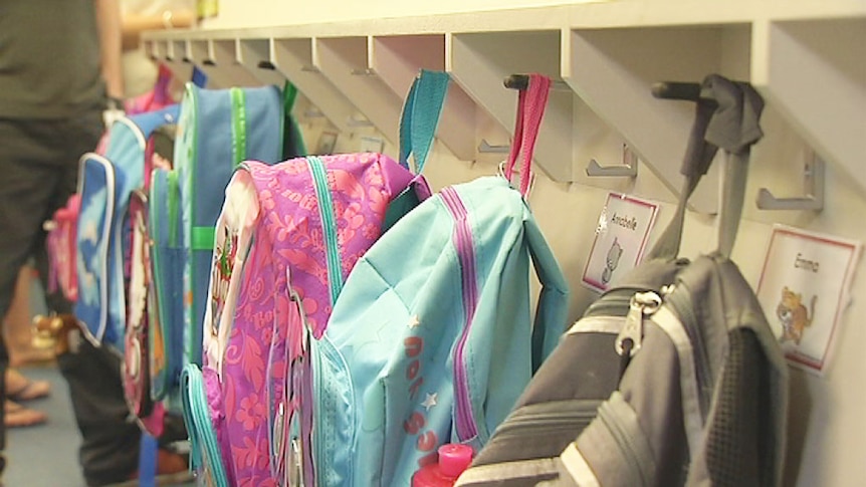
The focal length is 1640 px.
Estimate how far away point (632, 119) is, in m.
1.468
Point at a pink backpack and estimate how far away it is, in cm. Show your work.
Position in the image: (63, 249)
Opposite edges: (63, 296), (70, 196)
Apparent span = √((70 − 63)² + (296 − 196)²) = 100 px
Real span ≈ 15.0 cm
Distance = focal length × real span ÷ apparent span = 1640 × 15.0 ÷ 100 = 246.0 cm
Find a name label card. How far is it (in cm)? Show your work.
Position in the image: (807, 292)
Opposite edges: (804, 369), (809, 232)
Apparent span = √((809 − 804)² + (369 − 232)²) = 137 px
Real span ≈ 11.5 cm
Distance = focal length × real span ÷ apparent span = 1640 × 11.5 ÷ 137 = 137.7 cm
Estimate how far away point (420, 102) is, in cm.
168.7
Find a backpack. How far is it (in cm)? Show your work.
Position in the image: (144, 293)
Opposite edges: (141, 423), (156, 131)
Apparent span = √((156 − 141)² + (423 − 131)²) = 292 px
Real span ≈ 38.9 cm
Distance = focal length × real span ÷ apparent span = 1640 × 38.9 ÷ 292 = 218.5 cm
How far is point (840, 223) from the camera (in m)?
1.358
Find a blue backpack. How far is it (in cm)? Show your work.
Position in the image: (198, 213)
Opposite edges: (153, 394), (234, 89)
Apparent span = √((234 − 153)² + (394 − 89)²) = 316 px
Real span ≈ 39.5 cm
Distance = focal length × real span ÷ apparent span = 1640 × 39.5 ÷ 316 = 205.0 cm
